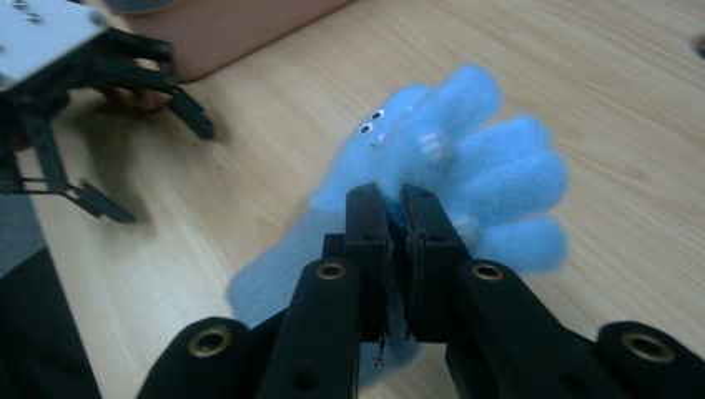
Could you check if the wooden table near x=250, y=150 is closer to the camera than 20 centimeters?
Answer:
No
Is the fuzzy light-blue knitted glove near x=466, y=167 further away from the camera than the spot at pixel x=536, y=52?
Answer:
No
How much farther from the viewer is the spot at pixel x=649, y=52 than the spot at pixel x=404, y=172? Report lengths in centimetres. A rough figure will do. Just the number.
Answer:
21
